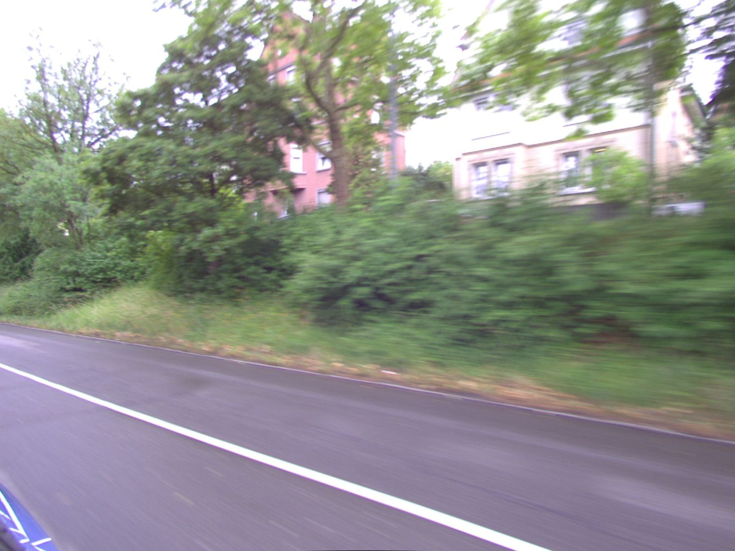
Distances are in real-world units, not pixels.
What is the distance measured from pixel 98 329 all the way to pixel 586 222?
47.1ft

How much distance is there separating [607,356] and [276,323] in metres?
7.05

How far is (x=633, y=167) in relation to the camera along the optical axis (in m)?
17.0

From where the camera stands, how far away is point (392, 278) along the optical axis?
8002 mm

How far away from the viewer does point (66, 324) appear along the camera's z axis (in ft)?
54.0

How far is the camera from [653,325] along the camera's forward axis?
6.08 meters

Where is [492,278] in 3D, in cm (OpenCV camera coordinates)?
(191, 4, 697)

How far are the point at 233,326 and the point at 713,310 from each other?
9721 mm

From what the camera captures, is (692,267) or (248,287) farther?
(248,287)

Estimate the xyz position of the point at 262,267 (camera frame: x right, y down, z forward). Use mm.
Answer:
(-2934, -226, 12845)

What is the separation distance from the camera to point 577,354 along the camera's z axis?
6336mm

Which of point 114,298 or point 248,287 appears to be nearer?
point 248,287

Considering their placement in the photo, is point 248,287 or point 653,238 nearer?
point 653,238

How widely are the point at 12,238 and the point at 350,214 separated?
25.9 m

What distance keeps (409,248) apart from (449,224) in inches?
33.5

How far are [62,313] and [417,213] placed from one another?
14.2 m

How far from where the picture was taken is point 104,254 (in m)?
19.1

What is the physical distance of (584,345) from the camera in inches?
250

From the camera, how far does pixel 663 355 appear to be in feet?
18.9

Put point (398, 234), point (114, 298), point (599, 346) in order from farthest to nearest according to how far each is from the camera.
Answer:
point (114, 298) > point (398, 234) > point (599, 346)

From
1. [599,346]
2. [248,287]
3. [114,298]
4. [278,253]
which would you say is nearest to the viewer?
[599,346]

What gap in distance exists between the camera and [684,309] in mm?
5770

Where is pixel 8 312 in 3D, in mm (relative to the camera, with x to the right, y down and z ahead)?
(-16575, 1629, 21154)
